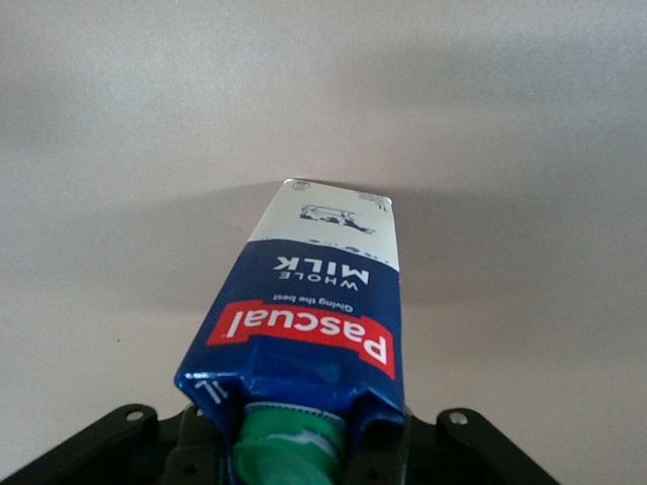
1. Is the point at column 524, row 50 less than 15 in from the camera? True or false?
True.
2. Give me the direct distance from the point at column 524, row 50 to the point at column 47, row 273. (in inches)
Approximately 14.4 in.
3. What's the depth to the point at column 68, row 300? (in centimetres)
Approximately 31.0 cm.
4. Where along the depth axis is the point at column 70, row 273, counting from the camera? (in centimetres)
Approximately 30.0 cm.
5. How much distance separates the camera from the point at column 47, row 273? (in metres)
Approximately 0.300 m.
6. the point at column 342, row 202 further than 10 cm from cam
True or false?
True.
